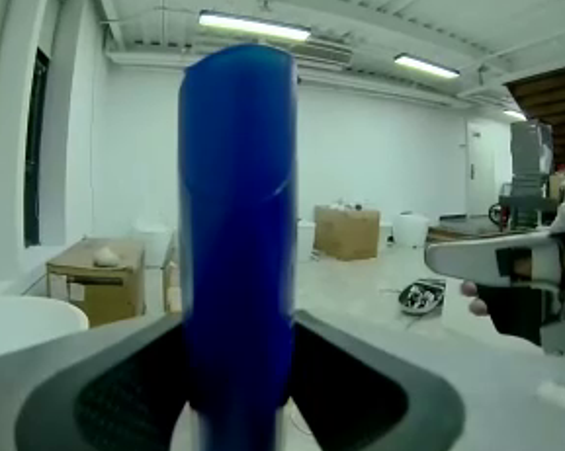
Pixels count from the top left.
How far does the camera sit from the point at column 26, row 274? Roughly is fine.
128 cm.
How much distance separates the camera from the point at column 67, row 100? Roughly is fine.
175 cm.
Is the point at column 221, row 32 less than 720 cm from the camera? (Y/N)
Y.
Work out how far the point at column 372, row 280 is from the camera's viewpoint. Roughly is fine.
305 cm.
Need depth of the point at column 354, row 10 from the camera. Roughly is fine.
244 cm.
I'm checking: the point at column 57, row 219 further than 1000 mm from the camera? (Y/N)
Y.
